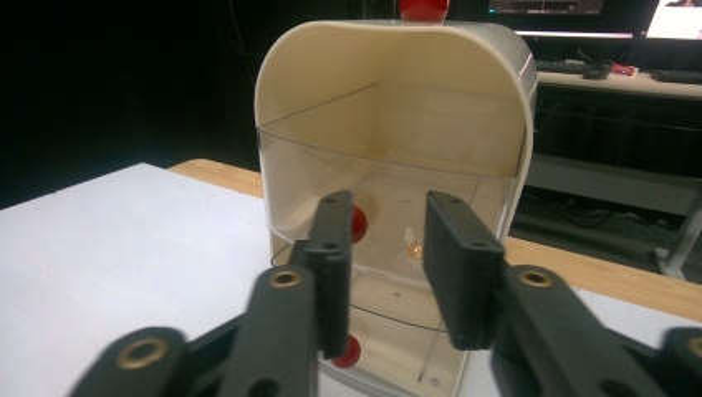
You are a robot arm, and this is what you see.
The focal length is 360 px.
**Question:** What's the spatial distance between the point at column 373, row 100 and the point at column 651, row 230?
A. 598.4 centimeters B. 1022.3 centimeters C. 205.0 centimeters D. 350.2 centimeters
**Answer:** C. 205.0 centimeters

**Question:** What's the spatial distance between the point at column 95, row 196 and the point at column 370, row 103?
A. 21.2 centimeters B. 38.8 centimeters
**Answer:** B. 38.8 centimeters

**Question:** How far from the point at column 578, row 66 is the point at column 666, row 149?
A. 76.3 centimeters B. 50.0 centimeters C. 32.8 centimeters D. 21.5 centimeters
**Answer:** A. 76.3 centimeters

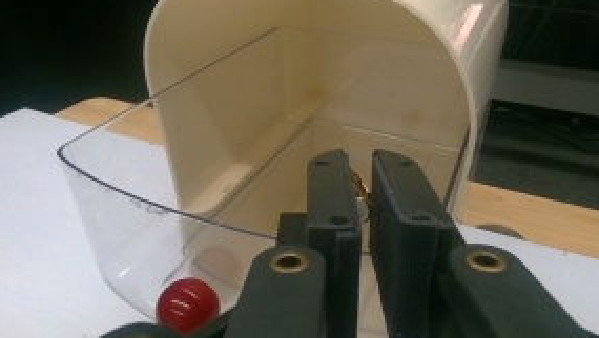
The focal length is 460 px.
**Question:** What's the spatial distance between the point at column 549, row 28 and the point at column 232, row 114?
A. 95.6 centimeters B. 180.9 centimeters
**Answer:** B. 180.9 centimeters

**Question:** What's the spatial distance between the point at column 232, row 240 and the point at column 186, row 1?
A. 9.5 centimeters B. 4.8 centimeters
**Answer:** A. 9.5 centimeters

**Question:** How far from the point at column 276, row 135 is the point at column 440, row 101?
A. 10.2 centimeters B. 14.8 centimeters
**Answer:** A. 10.2 centimeters

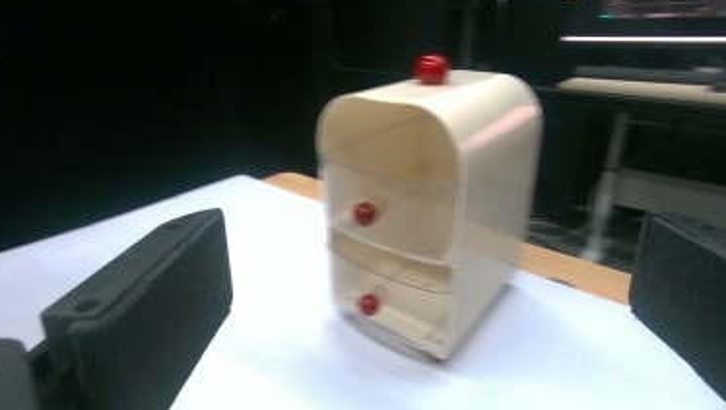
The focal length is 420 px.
**Question:** What's the spatial distance between the point at column 255, row 337 and the point at column 63, row 67?
A. 60.4 centimeters B. 159.8 centimeters C. 98.2 centimeters D. 260.0 centimeters
**Answer:** C. 98.2 centimeters

**Question:** What's the spatial distance between the point at column 684, row 35 and the point at column 387, row 327?
A. 224.2 centimeters B. 93.2 centimeters C. 144.5 centimeters D. 60.0 centimeters
**Answer:** C. 144.5 centimeters

**Question:** How far from the point at column 410, row 24 is the point at column 431, row 311?
A. 144.5 centimeters B. 86.5 centimeters C. 51.8 centimeters
**Answer:** A. 144.5 centimeters

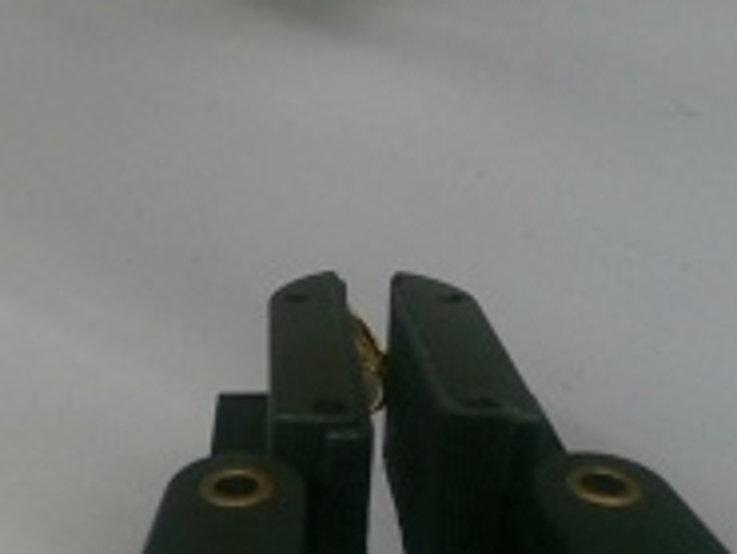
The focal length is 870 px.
**Question:** What's the spatial distance between the point at column 615, row 57 and the point at column 248, row 364?
A. 2.8 centimeters B. 7.0 centimeters C. 11.0 centimeters D. 4.4 centimeters
**Answer:** C. 11.0 centimeters

**Question:** What's the spatial distance between the point at column 340, row 340 and the point at column 368, row 460?
**Answer:** 1.6 centimeters

**Question:** How far from the point at column 719, row 380 is the point at column 336, row 540?
A. 16.7 centimeters B. 5.9 centimeters C. 9.9 centimeters
**Answer:** C. 9.9 centimeters

